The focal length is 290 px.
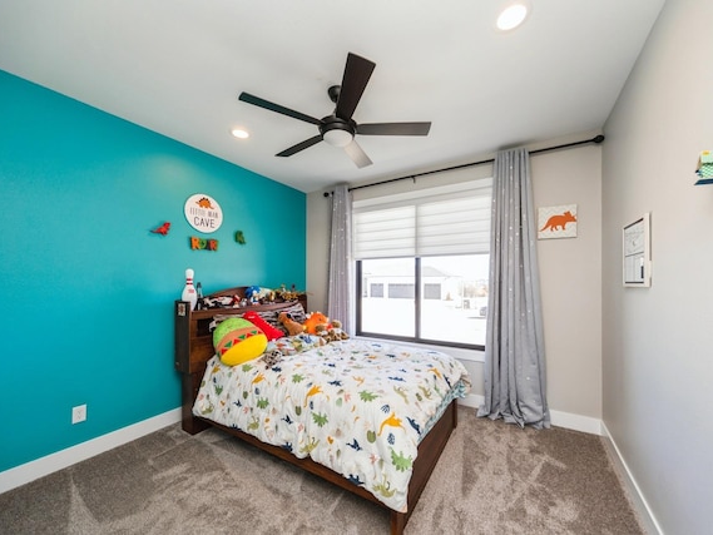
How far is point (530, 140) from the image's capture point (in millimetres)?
2706

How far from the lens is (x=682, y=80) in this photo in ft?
4.12

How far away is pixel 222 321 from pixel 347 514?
70.6 inches

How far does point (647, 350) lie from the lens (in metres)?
1.59

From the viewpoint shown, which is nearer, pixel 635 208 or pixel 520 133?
pixel 635 208

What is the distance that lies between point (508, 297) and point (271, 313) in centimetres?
238

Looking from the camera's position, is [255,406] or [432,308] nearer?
[255,406]

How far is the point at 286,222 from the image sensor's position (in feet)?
12.7

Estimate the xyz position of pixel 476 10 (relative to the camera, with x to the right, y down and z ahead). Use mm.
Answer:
(581, -1243, 1411)

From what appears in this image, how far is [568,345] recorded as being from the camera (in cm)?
259

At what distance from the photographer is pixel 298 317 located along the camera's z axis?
3348mm

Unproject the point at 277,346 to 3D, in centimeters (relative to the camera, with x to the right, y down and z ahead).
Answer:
(-69, 69, 254)

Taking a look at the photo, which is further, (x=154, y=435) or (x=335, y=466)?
(x=154, y=435)

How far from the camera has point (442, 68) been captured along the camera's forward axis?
1807 millimetres

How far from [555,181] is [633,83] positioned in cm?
94

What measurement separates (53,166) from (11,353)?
4.15ft

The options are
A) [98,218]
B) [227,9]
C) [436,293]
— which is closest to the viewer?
[227,9]

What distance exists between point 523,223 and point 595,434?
1.88 metres

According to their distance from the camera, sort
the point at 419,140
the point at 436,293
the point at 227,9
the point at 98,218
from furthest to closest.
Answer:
the point at 436,293, the point at 419,140, the point at 98,218, the point at 227,9

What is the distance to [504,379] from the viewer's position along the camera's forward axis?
269 centimetres

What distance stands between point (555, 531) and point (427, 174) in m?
3.01

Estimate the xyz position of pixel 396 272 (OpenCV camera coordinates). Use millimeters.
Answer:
(503, 65, 3670)

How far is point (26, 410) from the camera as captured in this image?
73.8 inches
